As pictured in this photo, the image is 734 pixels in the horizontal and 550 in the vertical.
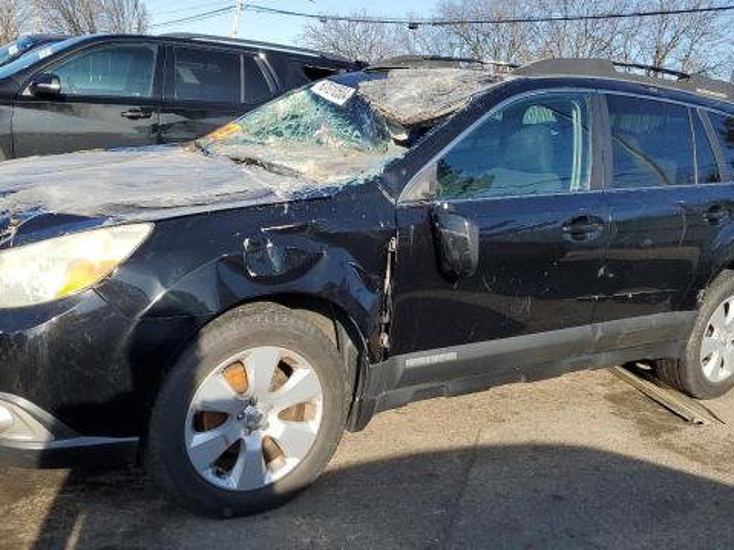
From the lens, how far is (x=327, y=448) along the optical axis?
10.0 ft

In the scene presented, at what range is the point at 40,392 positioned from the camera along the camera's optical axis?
247 centimetres

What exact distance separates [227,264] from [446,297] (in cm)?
100

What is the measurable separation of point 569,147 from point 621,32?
4658 centimetres

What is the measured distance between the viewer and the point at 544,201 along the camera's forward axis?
11.6 feet

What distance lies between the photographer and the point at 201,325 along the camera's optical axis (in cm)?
264

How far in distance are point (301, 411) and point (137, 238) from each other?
921mm

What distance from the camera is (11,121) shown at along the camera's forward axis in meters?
6.60

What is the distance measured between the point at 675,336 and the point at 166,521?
9.40ft

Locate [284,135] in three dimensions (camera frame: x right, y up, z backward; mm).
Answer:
(-395, 665, -3808)

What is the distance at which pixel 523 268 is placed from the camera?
3.47 m

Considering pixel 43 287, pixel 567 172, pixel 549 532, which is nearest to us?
pixel 43 287

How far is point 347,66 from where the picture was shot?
8.01 metres

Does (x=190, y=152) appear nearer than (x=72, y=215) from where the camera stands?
No

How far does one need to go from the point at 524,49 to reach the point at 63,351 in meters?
49.5

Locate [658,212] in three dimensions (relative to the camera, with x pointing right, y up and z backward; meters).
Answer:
(1.42, 0.31, -3.96)

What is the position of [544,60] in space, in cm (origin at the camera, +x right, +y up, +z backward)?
(85, 103, -387)

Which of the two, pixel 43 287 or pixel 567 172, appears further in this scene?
pixel 567 172

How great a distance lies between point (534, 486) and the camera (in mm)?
3405

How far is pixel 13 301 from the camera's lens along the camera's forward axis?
2.47m

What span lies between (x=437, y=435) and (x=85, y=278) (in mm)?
1942

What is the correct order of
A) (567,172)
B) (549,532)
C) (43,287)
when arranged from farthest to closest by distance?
(567,172), (549,532), (43,287)
